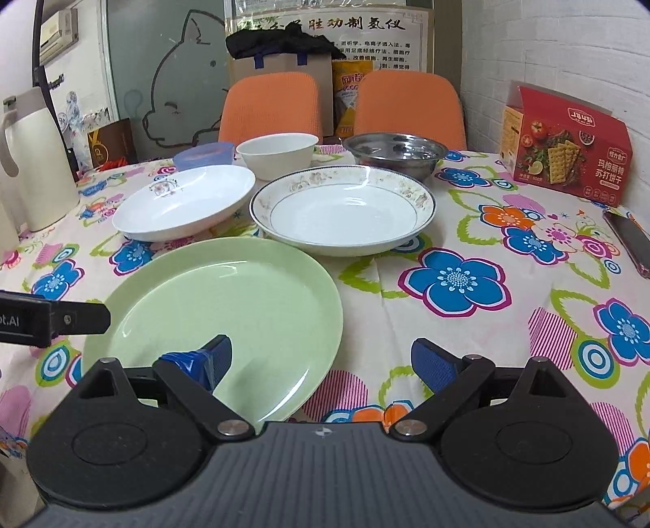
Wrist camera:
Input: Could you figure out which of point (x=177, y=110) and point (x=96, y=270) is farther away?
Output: point (x=177, y=110)
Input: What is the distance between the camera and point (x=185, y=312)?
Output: 207 millimeters
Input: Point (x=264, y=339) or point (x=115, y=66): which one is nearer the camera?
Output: point (x=264, y=339)
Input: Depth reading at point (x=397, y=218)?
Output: 296 millimeters
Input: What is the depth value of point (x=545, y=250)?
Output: 250 millimeters
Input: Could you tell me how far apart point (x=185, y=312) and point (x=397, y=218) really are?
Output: 213 millimeters
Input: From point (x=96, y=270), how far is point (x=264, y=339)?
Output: 220 millimeters
